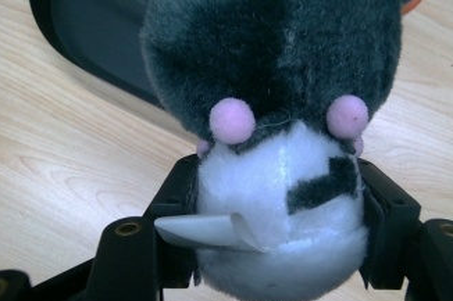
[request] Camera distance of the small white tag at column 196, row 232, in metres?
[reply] 0.071
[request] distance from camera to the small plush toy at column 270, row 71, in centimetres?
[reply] 7.0
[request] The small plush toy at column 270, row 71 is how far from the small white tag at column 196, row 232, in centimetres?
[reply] 4.1
